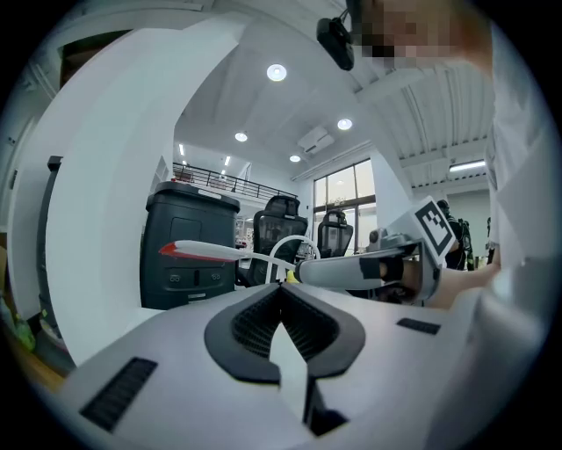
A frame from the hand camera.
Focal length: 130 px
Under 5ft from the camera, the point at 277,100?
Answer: No.
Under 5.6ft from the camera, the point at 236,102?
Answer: No.
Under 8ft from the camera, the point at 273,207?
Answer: Yes.
